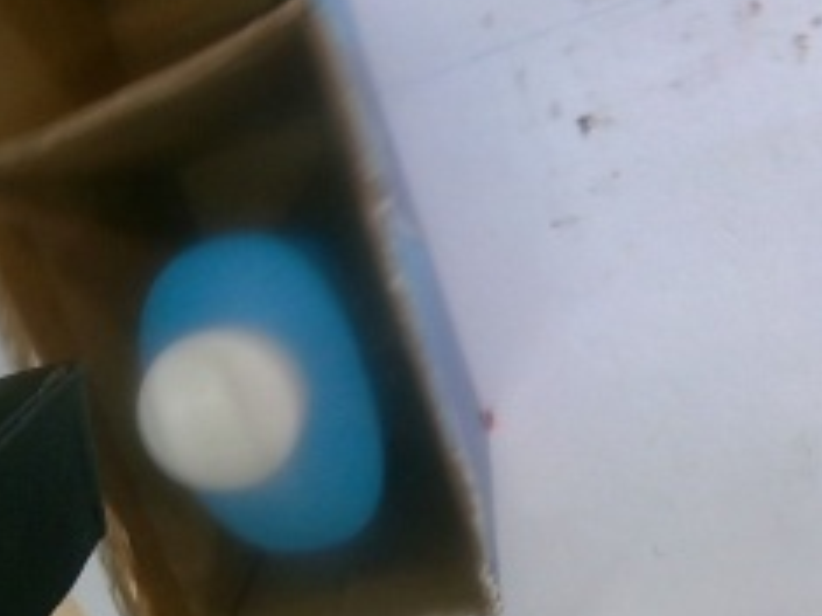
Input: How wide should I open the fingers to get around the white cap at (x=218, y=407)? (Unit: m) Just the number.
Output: 0.033
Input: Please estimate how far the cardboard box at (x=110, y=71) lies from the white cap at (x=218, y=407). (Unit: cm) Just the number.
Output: 21.5
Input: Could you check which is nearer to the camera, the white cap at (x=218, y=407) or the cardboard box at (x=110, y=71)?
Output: white cap
